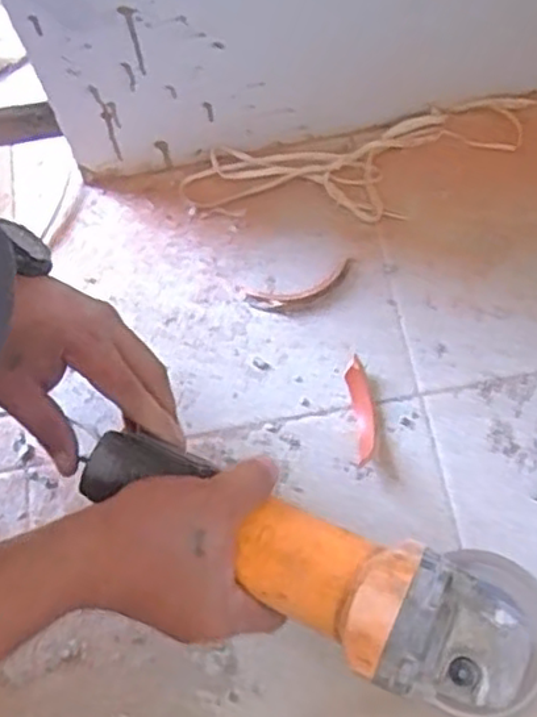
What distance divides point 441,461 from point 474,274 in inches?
6.42

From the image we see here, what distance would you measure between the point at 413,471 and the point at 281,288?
17.9 cm

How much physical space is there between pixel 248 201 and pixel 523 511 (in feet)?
1.091

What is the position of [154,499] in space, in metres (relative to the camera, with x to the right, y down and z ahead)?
(-0.058, 0.072, 0.409)

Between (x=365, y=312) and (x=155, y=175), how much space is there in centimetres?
22.4

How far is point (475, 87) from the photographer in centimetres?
68.2

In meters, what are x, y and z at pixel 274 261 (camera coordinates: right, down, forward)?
(0.005, -0.081, 0.648)

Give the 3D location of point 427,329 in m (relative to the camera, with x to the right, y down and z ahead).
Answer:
(0.126, -0.023, 0.620)

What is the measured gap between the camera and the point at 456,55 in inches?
25.33

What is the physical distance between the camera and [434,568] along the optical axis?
0.399m

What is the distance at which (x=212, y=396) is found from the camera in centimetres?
60.9

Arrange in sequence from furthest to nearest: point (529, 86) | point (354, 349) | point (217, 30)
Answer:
point (529, 86), point (354, 349), point (217, 30)

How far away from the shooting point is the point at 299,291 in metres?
0.631

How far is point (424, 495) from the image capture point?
1.882 ft

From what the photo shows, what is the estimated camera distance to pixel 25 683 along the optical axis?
0.540 metres

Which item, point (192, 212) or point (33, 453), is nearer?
point (33, 453)

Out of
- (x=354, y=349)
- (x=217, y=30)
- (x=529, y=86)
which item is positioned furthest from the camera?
(x=529, y=86)

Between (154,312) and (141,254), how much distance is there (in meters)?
0.058

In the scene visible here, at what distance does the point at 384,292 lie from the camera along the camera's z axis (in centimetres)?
63.4

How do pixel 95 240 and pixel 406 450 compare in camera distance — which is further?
pixel 95 240

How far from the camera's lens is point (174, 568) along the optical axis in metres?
0.401

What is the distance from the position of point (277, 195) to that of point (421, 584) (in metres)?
0.383
